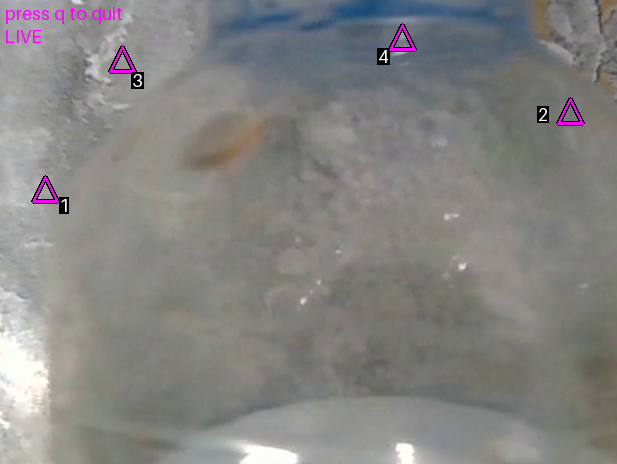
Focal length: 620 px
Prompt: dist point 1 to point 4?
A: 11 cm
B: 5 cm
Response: B

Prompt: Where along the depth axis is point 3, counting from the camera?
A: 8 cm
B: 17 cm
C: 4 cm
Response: A

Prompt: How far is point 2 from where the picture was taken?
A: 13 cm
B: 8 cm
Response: B

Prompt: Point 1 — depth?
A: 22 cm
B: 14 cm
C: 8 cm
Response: C

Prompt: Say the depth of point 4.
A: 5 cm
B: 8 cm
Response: B

